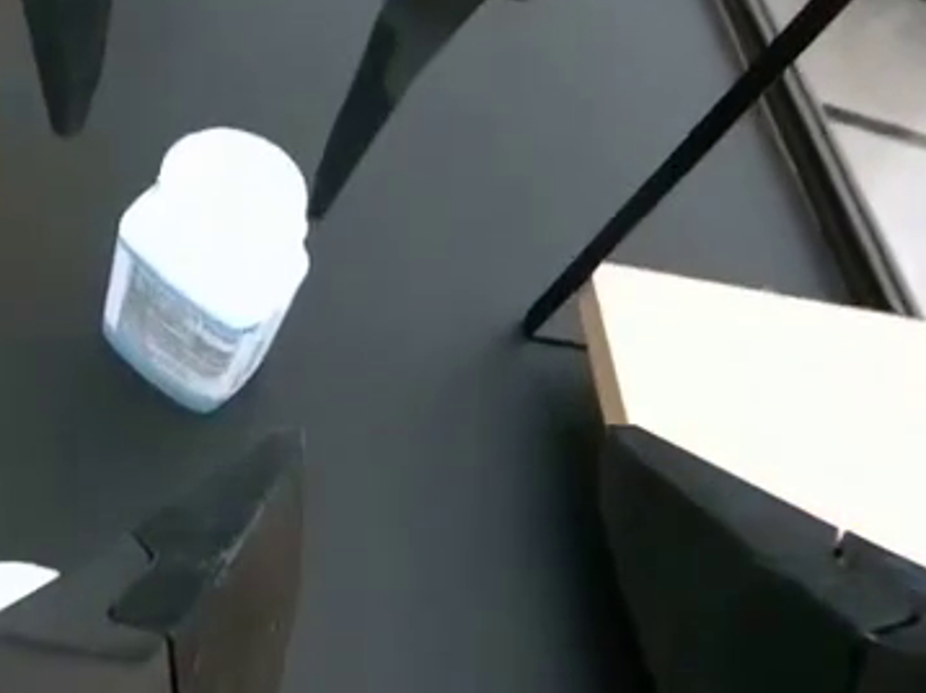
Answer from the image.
**Question:** can u tell if the white bottle is left or right of gripper
Tell me briefly.
**Answer:** Left.

**Question:** Forward gap along the tool axis between gripper tips and the white bottle? Tell me briefly.
**Answer:** That'd be 118mm.

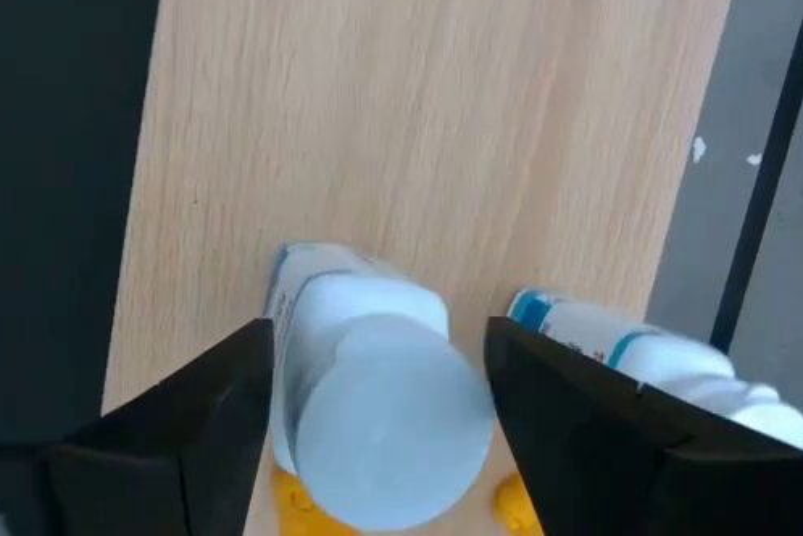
**Question:** can u tell if the blue-edged label @ x=584, y=326 is left or right of gripper
Tell me briefly.
**Answer:** Right.

**Question:** Forward gap along the tool axis between gripper tips and the blue-edged label @ x=584, y=326? Tell me briefly.
**Answer:** That'd be 42mm.

